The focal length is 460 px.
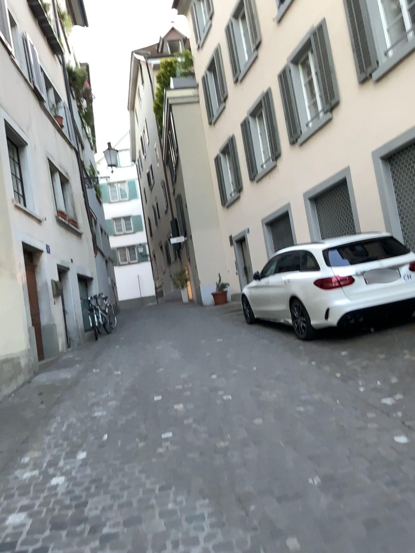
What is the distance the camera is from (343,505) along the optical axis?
2.31 m

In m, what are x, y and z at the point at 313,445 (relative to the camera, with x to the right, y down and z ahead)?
(0.71, 1.17, 3.08)

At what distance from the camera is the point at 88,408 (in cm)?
464

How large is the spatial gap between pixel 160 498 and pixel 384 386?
2313 mm

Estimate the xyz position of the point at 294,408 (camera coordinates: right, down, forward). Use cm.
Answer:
(73, 115, 385)

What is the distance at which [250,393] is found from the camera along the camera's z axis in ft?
14.4

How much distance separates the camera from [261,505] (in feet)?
7.93

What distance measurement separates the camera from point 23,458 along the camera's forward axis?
3521 millimetres

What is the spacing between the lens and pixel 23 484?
3.06 metres

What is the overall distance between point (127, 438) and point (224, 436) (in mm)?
790

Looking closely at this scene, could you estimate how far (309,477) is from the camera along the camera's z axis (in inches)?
104

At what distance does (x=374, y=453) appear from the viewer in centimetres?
283

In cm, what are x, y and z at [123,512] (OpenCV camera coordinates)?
(-46, 132, 252)

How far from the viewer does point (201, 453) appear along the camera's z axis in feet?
10.4
